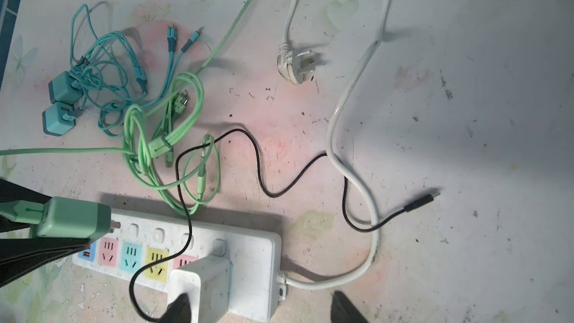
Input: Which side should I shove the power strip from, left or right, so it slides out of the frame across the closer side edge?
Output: right
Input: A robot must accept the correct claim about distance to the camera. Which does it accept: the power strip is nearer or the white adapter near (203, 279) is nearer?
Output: the white adapter is nearer
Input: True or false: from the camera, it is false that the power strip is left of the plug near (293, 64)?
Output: false
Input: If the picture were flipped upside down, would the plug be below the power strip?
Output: yes
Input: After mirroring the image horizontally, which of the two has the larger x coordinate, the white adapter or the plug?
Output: the white adapter
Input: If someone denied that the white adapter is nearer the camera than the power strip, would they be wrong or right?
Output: wrong
